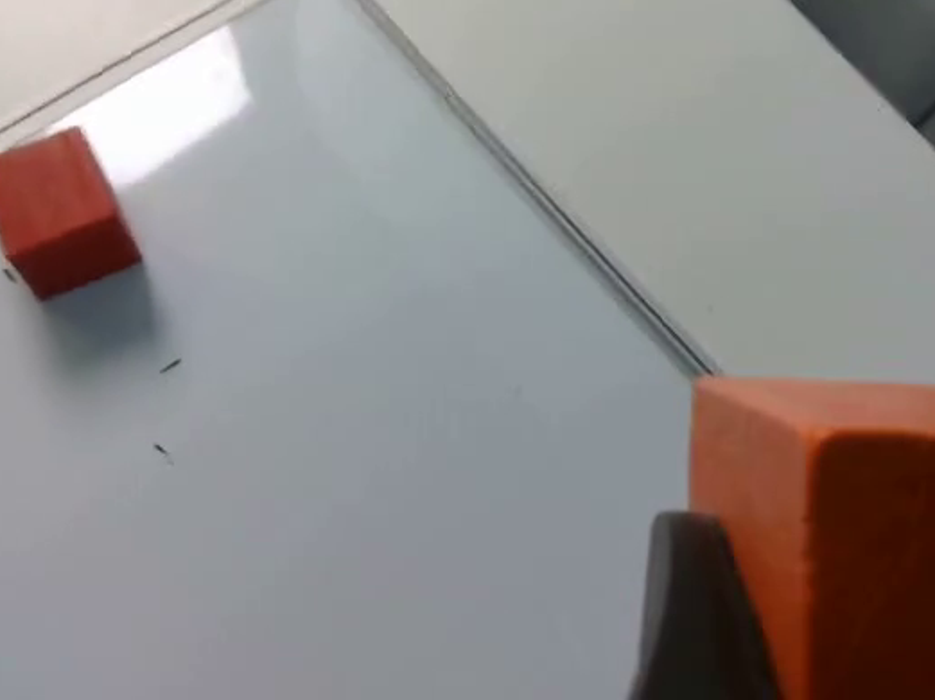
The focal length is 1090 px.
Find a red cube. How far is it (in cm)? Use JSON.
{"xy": [63, 234], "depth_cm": 47.2}
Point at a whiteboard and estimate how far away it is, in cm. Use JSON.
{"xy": [402, 462], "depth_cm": 50.5}
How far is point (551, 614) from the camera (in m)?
0.489
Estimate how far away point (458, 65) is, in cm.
58.8
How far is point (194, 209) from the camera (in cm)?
53.6
